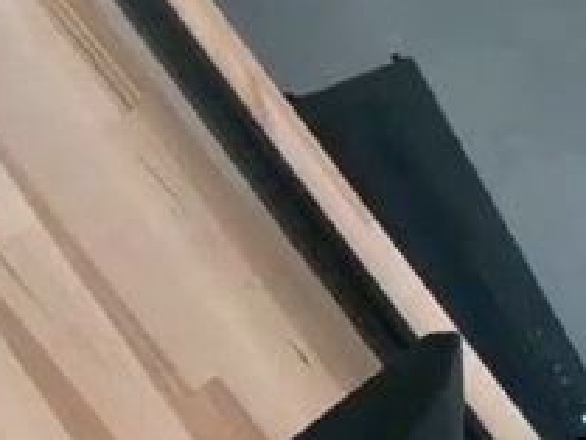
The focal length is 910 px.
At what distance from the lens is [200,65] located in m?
0.526

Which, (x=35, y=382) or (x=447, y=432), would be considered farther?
(x=35, y=382)

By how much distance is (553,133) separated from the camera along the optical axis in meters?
1.478

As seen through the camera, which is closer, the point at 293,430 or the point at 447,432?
the point at 447,432

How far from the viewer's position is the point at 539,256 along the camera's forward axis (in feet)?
4.632

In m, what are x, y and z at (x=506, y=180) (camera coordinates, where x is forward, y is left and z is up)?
(1.448, -0.347, 0.064)

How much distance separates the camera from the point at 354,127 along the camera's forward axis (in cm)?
90.3

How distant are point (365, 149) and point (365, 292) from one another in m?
0.419

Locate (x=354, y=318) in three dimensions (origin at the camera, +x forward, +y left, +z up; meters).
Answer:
(0.493, -0.035, -0.053)

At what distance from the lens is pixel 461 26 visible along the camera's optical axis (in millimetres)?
1529

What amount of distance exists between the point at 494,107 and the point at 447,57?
0.118 meters

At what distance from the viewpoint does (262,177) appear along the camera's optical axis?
0.511 metres

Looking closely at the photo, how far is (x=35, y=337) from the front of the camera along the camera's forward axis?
48.6 centimetres

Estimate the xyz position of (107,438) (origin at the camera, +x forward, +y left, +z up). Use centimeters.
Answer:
(47.2, 8.5, -10.6)

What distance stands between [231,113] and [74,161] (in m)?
0.084

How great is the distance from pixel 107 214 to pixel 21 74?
3.60 inches

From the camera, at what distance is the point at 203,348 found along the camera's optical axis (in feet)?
1.598

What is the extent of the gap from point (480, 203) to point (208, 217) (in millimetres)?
454

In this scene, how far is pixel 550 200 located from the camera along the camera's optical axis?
1442mm

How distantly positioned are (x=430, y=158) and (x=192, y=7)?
415 mm
